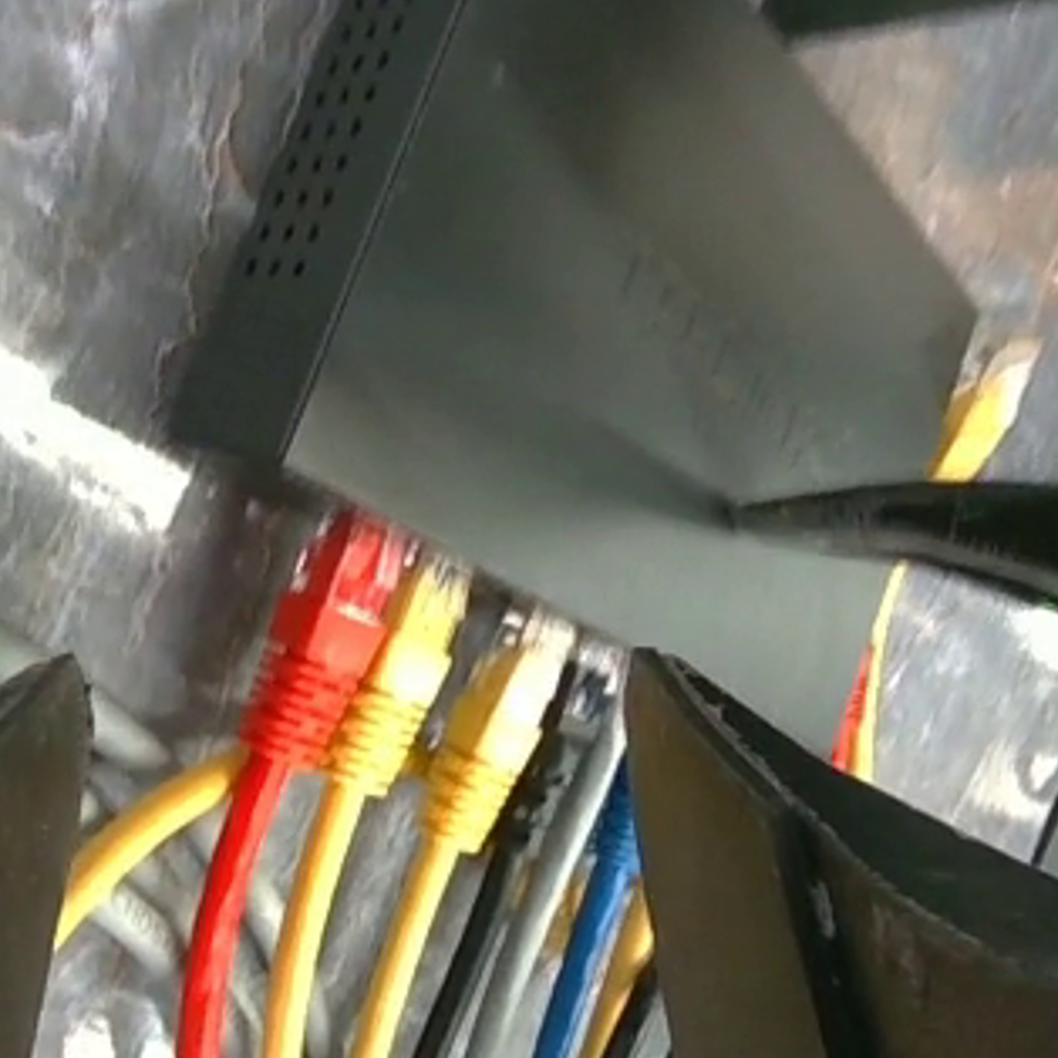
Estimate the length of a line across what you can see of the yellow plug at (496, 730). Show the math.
True span: about 1.5 cm
Edge pixels: (453, 709), (534, 749)
Span in pixels = sqrt((534 - 453)^2 + (749 - 709)^2) = 90 px
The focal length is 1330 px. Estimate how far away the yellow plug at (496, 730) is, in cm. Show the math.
Distance from the camera = focal length * true span / span in pixels = 1330 * 1.5 / 90 = 22.2 cm
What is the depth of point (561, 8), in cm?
17.5
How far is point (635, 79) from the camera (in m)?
0.19
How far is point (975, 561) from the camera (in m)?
0.17
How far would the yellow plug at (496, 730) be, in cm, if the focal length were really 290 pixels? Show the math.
Distance from the camera = focal length * true span / span in pixels = 290 * 1.5 / 90 = 4.8 cm
